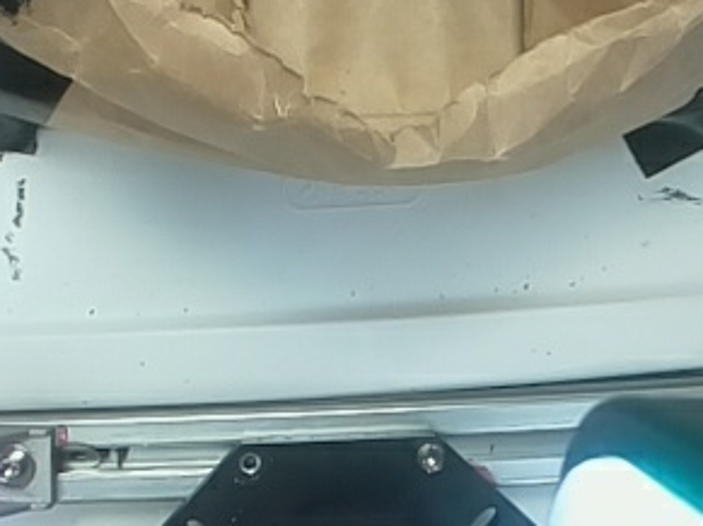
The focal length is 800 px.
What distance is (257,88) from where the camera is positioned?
15.7 centimetres

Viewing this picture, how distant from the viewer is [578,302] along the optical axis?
298 millimetres

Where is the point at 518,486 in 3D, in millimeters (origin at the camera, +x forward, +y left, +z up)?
(300, -59, -80)

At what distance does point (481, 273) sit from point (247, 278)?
84 mm

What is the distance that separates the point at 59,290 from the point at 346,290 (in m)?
0.103

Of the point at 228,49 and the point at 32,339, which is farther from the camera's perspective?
the point at 32,339

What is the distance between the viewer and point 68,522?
0.955 ft

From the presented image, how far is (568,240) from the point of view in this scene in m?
0.298

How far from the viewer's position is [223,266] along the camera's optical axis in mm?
283

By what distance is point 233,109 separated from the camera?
6.31 inches

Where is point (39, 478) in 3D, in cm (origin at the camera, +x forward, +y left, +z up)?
(26.9, 10.7, -7.6)

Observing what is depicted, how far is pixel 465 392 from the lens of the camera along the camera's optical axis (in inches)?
11.71

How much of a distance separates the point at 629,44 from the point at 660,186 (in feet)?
0.465

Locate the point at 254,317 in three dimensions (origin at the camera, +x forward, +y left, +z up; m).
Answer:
(0.285, 0.034, -0.020)

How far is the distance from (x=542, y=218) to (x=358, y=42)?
0.092m

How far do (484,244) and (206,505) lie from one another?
0.434 feet

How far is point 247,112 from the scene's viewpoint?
0.524 feet

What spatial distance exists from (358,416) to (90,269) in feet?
0.357

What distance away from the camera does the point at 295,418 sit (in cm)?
28.7

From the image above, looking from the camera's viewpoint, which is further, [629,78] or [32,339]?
[32,339]
